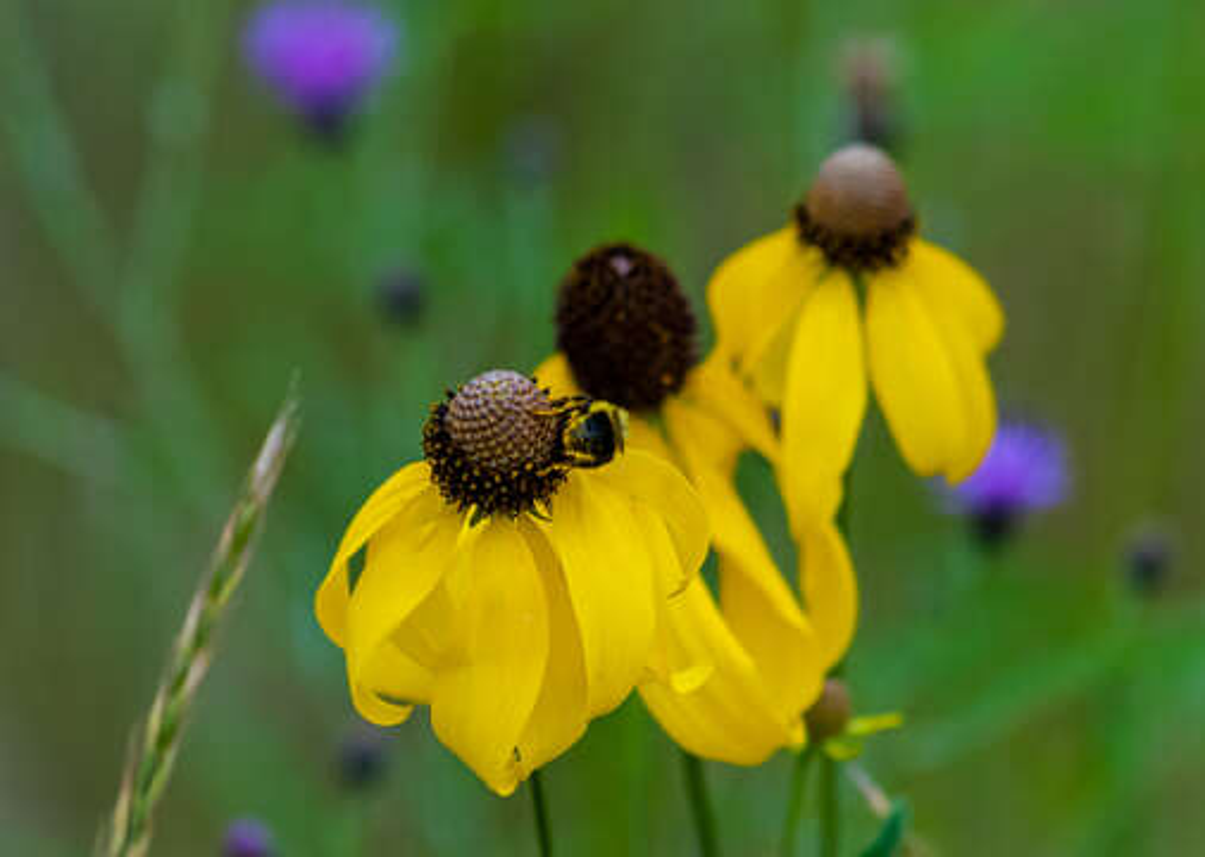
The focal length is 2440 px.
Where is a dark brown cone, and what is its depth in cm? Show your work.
Pixel: (625, 327)
Opposite edges: (598, 248), (653, 408)
Size in the image = √((653 - 598)² + (408 - 248)²) = 169 px
Actual size ≈ 2.0 cm
Distance from the camera = focal length × actual size / size in the image = 2440 × 2.0 / 169 = 28.9 cm
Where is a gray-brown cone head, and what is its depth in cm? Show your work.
Pixel: (501, 443)
Opposite edges: (429, 463), (589, 410)
Size in the image = √((589 - 429)² + (463 - 410)²) = 169 px
Actual size ≈ 1.7 cm
Distance from the camera = focal length × actual size / size in the image = 2440 × 1.7 / 169 = 24.5 cm
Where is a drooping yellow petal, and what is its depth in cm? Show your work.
Pixel: (496, 660)
Opposite edges: (482, 779), (513, 522)
Size in the image = √((513 - 482)² + (779 - 522)²) = 259 px
Actual size ≈ 2.5 cm
Distance from the camera = focal length × actual size / size in the image = 2440 × 2.5 / 259 = 23.6 cm
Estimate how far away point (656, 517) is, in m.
0.240
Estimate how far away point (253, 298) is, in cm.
64.0
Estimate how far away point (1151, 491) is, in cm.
50.0
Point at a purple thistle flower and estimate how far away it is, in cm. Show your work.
Pixel: (1013, 482)
Opposite edges: (972, 520), (1058, 436)
Size in the image = √((1058 - 972)² + (520 - 436)²) = 120 px
Actual size ≈ 2.3 cm
Distance from the camera = focal length × actual size / size in the image = 2440 × 2.3 / 120 = 46.8 cm
